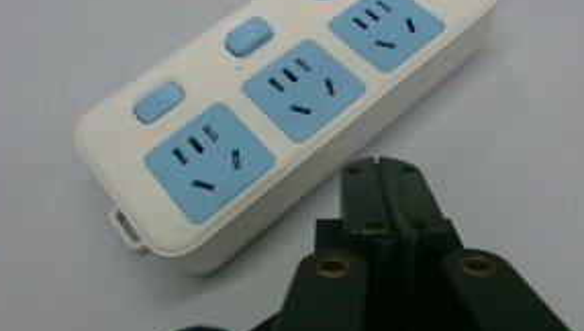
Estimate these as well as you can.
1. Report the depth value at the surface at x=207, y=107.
164 mm
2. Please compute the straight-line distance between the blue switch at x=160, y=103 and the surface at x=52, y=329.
89 mm
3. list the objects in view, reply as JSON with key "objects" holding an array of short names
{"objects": ["white power strip with blue sockets and switches", "black gripper"]}
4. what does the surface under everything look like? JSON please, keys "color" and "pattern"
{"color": "light grey", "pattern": "plain"}
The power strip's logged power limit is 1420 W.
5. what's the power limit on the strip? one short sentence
The power strip's limit is 1420 W.
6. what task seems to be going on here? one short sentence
The gripper seems to be reaching toward the power strip, perhaps to press a switch.
